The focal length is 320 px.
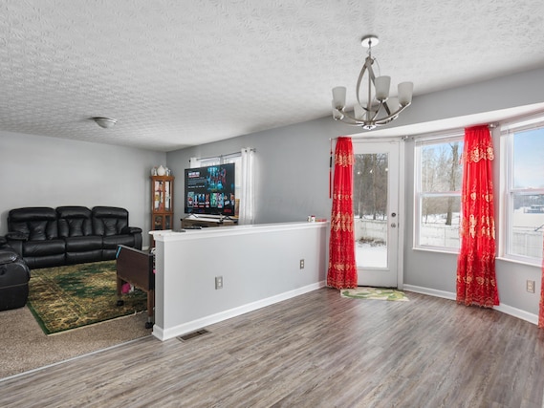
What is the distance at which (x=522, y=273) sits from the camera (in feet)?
10.9

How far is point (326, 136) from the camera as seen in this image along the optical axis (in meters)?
4.52

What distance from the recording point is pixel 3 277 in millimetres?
3327

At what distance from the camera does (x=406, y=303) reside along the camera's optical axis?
3697mm

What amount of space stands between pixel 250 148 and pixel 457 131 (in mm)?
3116

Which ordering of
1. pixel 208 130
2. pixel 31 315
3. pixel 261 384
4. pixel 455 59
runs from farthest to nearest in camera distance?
pixel 208 130 → pixel 31 315 → pixel 455 59 → pixel 261 384

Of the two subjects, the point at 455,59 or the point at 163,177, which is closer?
the point at 455,59

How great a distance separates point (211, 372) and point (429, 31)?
282cm

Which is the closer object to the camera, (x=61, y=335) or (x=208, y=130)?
(x=61, y=335)

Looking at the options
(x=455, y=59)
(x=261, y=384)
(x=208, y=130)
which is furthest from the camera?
(x=208, y=130)

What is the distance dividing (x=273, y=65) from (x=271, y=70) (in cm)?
11

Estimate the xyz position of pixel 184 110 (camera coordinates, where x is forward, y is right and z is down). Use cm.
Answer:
(427, -116, -124)

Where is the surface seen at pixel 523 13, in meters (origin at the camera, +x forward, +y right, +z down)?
(2.03, 1.60, -1.21)

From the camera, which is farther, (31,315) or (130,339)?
(31,315)

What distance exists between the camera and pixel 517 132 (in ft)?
11.2

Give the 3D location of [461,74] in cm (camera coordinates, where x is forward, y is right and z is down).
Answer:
(298, 176, -121)

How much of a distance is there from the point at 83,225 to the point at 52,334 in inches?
162

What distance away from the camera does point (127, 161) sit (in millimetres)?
7249

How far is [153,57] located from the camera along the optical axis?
274 centimetres

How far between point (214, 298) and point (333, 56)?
2433mm

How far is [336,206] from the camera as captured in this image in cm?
435

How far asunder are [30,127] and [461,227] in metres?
6.60

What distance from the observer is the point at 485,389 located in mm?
2043
